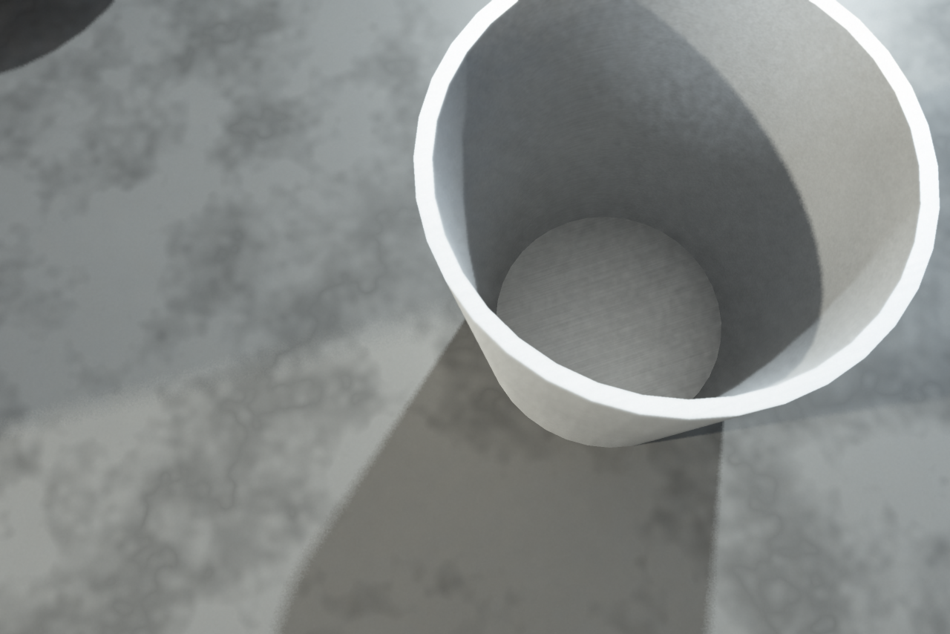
Does the surface at x=596, y=525 fall at a range of less than 0.098 metres from the camera? Write 1 for yes and 0 for no.
0
Does the cup at x=672, y=204 fall at a range of less than 0.1 metres from the camera? Write 1 for yes and 0 for no.
0
Does the surface at x=482, y=283 fall at a range of less than 0.097 metres from the camera? Write 1 for yes and 0 for no.
0
Does the surface at x=720, y=129 fall at a range of less than 0.33 metres from the camera? Write 1 for yes and 0 for no.
1
Does the surface at x=672, y=207 fall at a range of less than 0.1 metres from the camera? Write 1 for yes and 0 for no.
0
